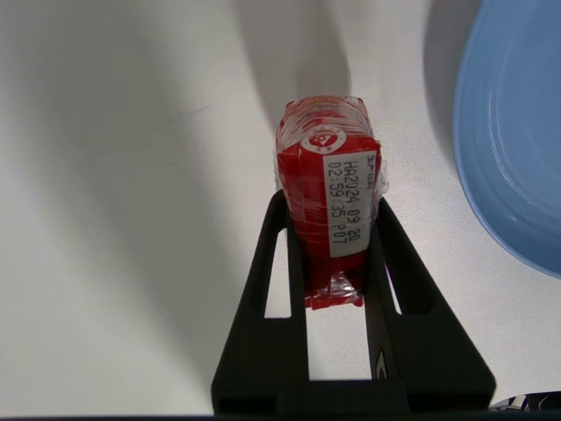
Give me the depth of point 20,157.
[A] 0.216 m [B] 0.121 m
[A] 0.216 m
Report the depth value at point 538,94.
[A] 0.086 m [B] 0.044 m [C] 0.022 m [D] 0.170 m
[D] 0.170 m
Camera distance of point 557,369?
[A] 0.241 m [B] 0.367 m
[A] 0.241 m
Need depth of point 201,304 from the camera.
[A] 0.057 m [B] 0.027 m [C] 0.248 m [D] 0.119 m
[C] 0.248 m
